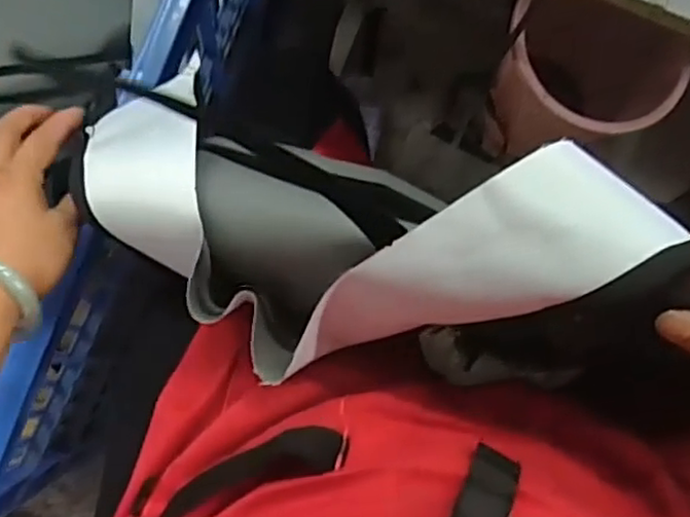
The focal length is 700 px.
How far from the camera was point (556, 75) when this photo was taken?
102.0cm

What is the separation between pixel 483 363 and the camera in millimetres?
468

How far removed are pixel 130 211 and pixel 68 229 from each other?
0.046 metres

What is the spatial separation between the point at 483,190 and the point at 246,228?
0.144 m

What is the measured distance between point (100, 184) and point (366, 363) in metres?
0.210

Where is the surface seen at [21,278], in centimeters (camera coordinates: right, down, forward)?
(-19.8, 1.2, 42.4)

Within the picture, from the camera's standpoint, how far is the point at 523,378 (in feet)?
1.500

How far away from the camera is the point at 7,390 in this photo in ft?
1.663

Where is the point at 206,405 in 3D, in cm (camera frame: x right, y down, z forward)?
(-8.1, 8.6, 40.5)

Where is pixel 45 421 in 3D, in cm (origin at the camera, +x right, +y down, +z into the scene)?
(-29.9, 16.4, 68.6)

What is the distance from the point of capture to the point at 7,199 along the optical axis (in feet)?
1.438

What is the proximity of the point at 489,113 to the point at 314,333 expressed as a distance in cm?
65.6

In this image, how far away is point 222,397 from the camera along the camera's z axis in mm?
408

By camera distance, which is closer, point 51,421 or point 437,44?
point 51,421

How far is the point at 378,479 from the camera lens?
13.45 inches

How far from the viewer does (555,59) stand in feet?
3.298

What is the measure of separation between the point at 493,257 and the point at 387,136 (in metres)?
0.721

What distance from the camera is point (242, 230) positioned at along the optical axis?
399 mm

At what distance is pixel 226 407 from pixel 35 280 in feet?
0.477
